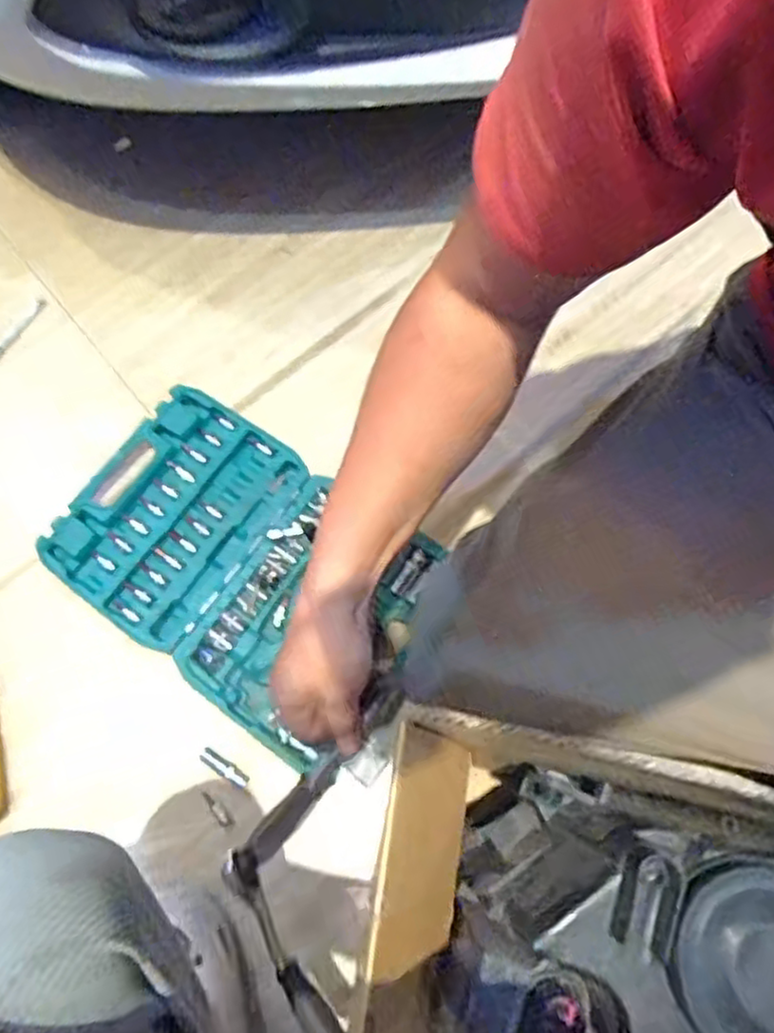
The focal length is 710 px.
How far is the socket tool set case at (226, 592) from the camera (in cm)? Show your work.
Edges: (135, 432), (400, 642)
Actual span: about 35.1 cm
Span in pixels = sqrt((400 - 135)^2 + (642 - 432)^2) = 338 px
Distance = focal length * actual span / span in pixels = 710 * 35.1 / 338 = 73.7 cm
